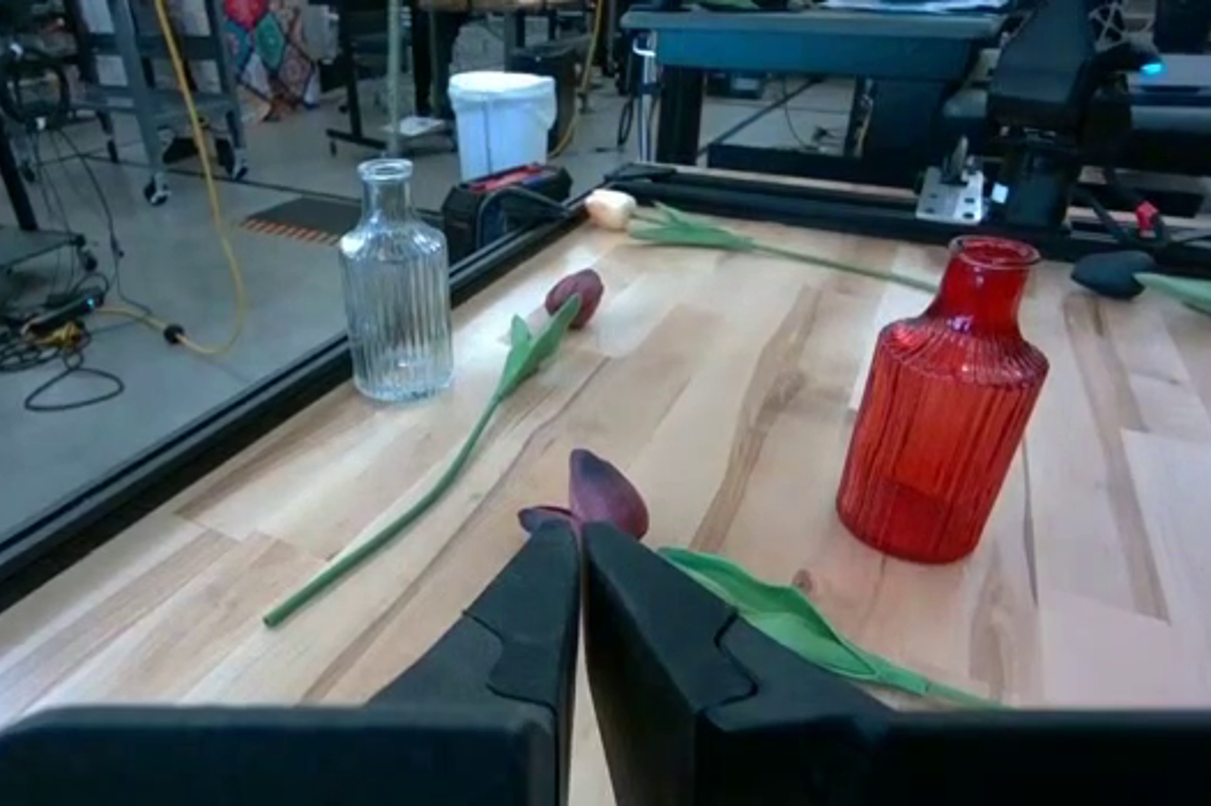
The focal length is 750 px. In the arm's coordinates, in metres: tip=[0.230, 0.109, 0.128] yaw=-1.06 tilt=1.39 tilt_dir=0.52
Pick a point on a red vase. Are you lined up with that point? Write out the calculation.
Red vase: at (956, 371)
Spot straight below the gripper: below the picture
Offset right in the picture: about 0.153 m
Offset up in the picture: about 0.163 m
Picture right, in the arm's axes = (cos(yaw), sin(yaw)) = (cos(-1.06), sin(-1.06)) = (0.489, -0.872)
Picture up, in the arm's axes = (-sin(yaw), cos(yaw)) = (0.872, 0.489)
Move = offset right * picture right + offset up * picture up = 0.153 * (0.489, -0.872) + 0.163 * (0.872, 0.489) = (0.217, -0.054) m
Target = tip + move = (0.230, 0.109) + (0.217, -0.054) = (0.447, 0.055) m
Length of the move = sqrt(0.217^2 + (-0.054)^2) = 0.224 m
Lined up (within 0.02 m)? 0.224 >= 0.02, so no
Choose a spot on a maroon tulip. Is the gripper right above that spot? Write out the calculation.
Maroon tulip: at (583, 286)
Spot straight below the gripper: below the picture
Offset right in the picture: about 0.033 m
Offset up in the picture: about 0.395 m
Picture right, in the arm's axes = (cos(yaw), sin(yaw)) = (cos(-1.06), sin(-1.06)) = (0.489, -0.872)
Picture up, in the arm's axes = (-sin(yaw), cos(yaw)) = (0.872, 0.489)
Move = offset right * picture right + offset up * picture up = 0.033 * (0.489, -0.872) + 0.395 * (0.872, 0.489) = (0.361, 0.164) m
Target = tip + move = (0.230, 0.109) + (0.361, 0.164) = (0.591, 0.273) m
Length of the move = sqrt(0.361^2 + 0.164^2) = 0.397 m
Lined up (within 0.02 m)? 0.397 >= 0.02, so no
